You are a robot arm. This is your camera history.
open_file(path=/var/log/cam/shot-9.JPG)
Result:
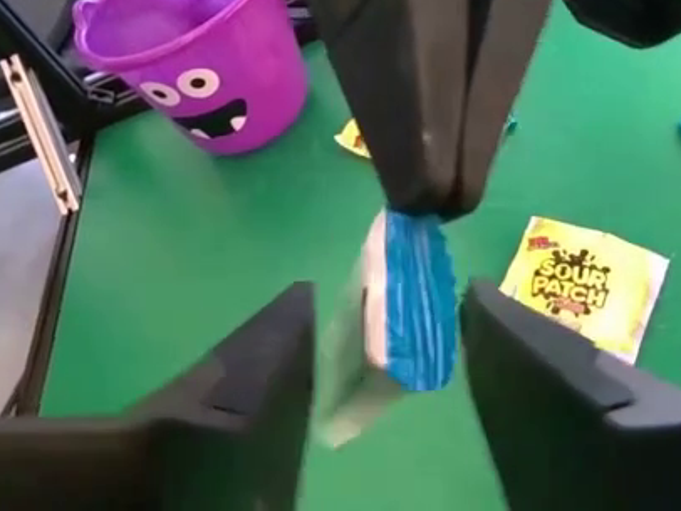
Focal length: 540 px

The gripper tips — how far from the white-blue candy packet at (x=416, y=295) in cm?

2.4

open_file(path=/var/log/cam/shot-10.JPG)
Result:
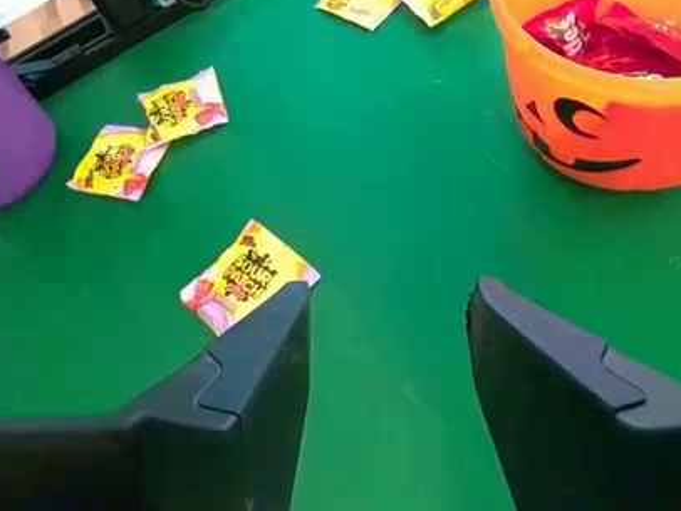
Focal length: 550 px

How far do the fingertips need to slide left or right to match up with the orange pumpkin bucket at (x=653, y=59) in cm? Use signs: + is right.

19.6

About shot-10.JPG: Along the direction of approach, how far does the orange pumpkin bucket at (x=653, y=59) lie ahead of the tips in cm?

27.7

